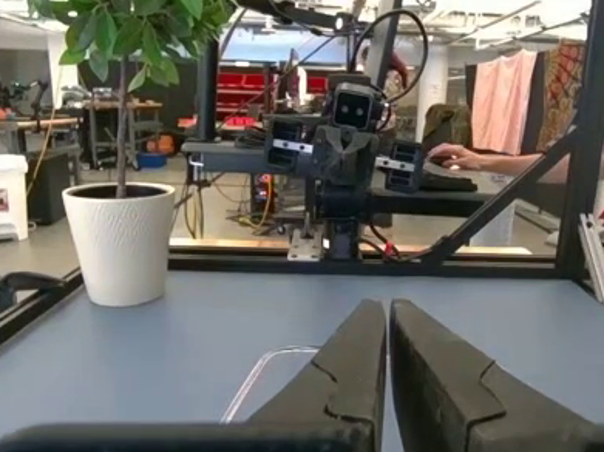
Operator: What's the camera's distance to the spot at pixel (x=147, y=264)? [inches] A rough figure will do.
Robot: 25 in
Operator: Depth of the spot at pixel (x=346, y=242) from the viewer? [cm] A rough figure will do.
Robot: 77 cm
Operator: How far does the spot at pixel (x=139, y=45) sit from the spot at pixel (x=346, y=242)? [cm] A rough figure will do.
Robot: 39 cm
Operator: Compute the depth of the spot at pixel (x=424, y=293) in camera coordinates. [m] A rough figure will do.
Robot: 0.68 m
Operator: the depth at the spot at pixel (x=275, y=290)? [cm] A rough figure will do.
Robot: 69 cm
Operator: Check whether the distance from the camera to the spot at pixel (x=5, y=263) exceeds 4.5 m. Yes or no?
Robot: No
